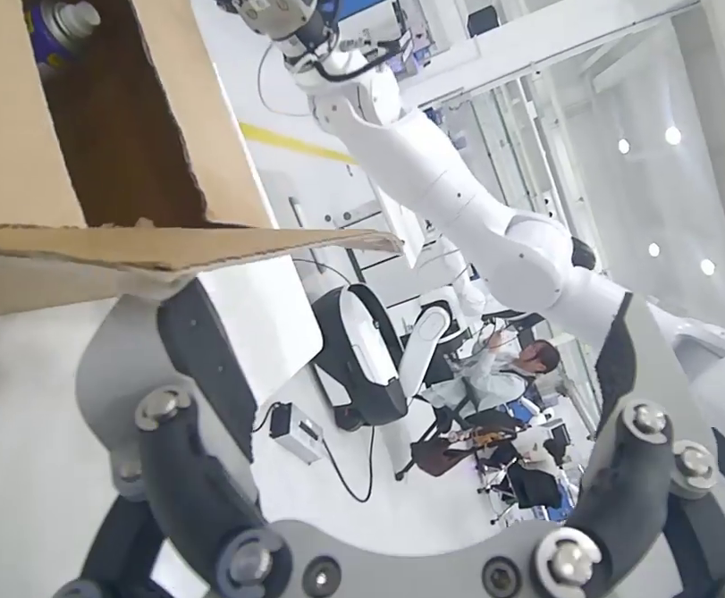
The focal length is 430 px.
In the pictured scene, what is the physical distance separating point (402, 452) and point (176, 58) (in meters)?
2.807

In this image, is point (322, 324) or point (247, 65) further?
point (247, 65)

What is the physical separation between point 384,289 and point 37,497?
2984 mm

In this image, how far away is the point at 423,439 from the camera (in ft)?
8.965

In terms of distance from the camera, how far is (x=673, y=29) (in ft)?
21.080

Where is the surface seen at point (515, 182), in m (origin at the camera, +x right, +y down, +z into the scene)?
(3.080, -2.347, 8.264)

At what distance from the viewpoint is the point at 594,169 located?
784.1 cm

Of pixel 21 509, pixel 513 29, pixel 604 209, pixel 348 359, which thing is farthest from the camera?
pixel 604 209

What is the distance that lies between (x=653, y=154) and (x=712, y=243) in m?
1.952

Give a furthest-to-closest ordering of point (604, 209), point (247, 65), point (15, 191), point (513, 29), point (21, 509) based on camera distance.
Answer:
1. point (604, 209)
2. point (513, 29)
3. point (247, 65)
4. point (21, 509)
5. point (15, 191)

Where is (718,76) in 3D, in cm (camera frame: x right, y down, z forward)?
(570.2, -359.4, 590.2)

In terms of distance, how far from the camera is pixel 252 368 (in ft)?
1.944

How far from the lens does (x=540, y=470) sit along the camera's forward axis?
185.30 inches

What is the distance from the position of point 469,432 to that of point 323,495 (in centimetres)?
114.2

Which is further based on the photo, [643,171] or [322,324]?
[643,171]

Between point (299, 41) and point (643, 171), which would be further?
point (643, 171)

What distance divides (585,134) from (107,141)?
9196mm

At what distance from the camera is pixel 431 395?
8.644 ft

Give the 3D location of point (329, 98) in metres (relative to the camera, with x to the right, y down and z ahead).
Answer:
(-0.038, -0.229, 0.482)

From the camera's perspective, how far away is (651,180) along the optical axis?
7.269 meters

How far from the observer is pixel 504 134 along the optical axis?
26.419 feet

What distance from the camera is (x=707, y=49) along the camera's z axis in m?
5.890

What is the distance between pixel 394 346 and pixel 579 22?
22.137ft
